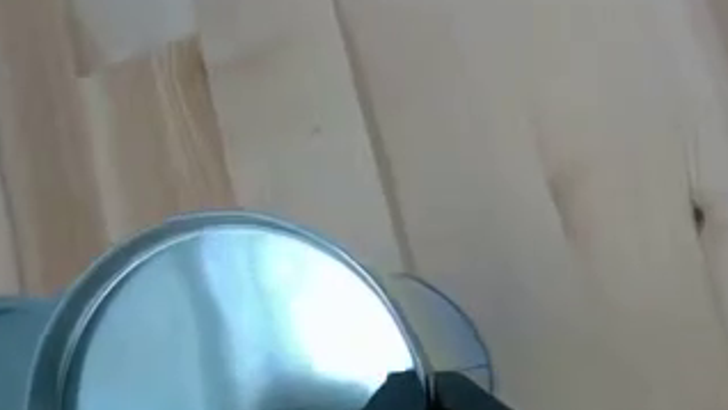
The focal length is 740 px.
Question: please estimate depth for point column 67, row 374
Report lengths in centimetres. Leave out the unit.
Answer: 12.0

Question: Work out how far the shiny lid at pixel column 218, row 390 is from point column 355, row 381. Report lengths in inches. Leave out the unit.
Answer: 0.9

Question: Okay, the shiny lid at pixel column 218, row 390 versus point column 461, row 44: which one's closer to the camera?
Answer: shiny lid at pixel column 218, row 390

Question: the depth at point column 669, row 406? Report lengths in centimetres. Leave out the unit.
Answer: 18.0

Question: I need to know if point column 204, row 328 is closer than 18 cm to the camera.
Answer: Yes

